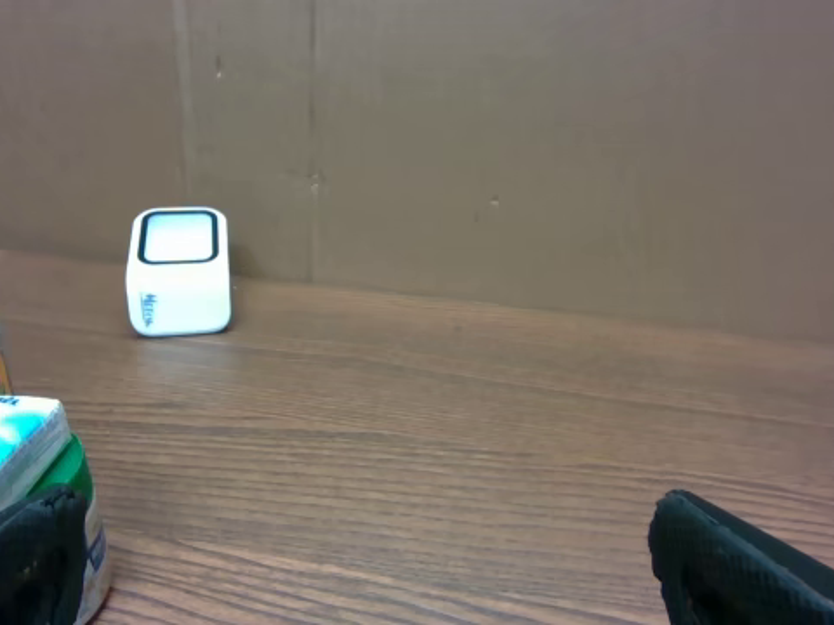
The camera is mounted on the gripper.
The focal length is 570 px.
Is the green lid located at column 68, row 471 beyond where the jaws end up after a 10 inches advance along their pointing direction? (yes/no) no
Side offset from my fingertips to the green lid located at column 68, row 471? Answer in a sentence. The TCP must translate sideways to align with the green lid located at column 68, row 471, by 5.4 inches to the left.
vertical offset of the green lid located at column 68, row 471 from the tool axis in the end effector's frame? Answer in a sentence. For the arm to point straight at the green lid located at column 68, row 471, its up/down shift in the end effector's frame is 3.7 inches down.
